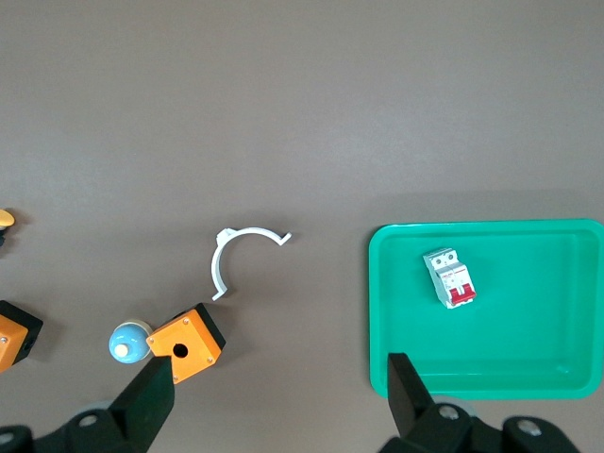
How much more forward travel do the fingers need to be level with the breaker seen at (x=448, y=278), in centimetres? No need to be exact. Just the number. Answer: 31
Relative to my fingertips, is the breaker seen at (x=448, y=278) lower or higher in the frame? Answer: higher
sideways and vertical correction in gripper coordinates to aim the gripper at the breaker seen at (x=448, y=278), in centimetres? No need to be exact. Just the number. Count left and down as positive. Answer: (-20, 4)
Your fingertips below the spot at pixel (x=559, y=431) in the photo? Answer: no
